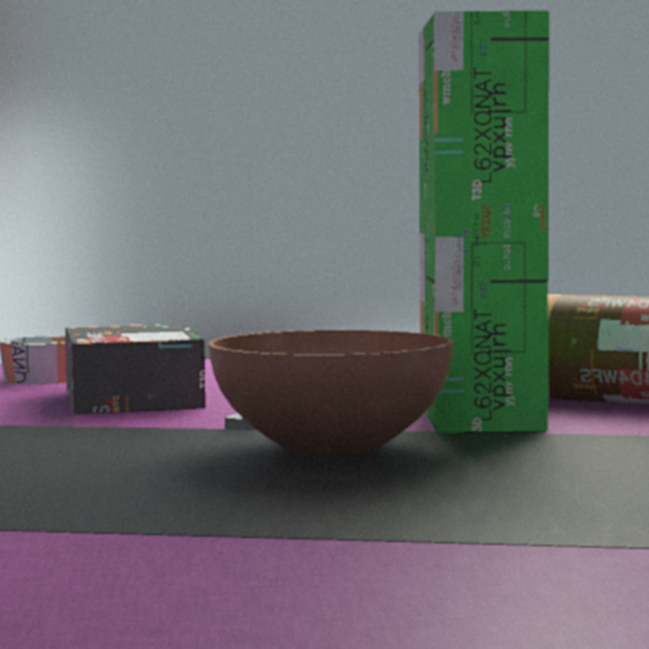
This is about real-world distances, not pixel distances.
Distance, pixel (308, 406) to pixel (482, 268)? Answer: Approximately 14.0 centimeters.
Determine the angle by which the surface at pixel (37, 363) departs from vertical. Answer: Approximately 8°.
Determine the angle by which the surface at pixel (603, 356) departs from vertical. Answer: Approximately 2°.
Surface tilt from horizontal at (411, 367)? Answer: Approximately 83°.
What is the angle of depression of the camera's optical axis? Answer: Approximately 5°.
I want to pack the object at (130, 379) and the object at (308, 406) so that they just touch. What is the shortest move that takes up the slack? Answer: Approximately 9.5 centimeters.
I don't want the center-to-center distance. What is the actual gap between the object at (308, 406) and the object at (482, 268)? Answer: Approximately 0.8 centimeters.
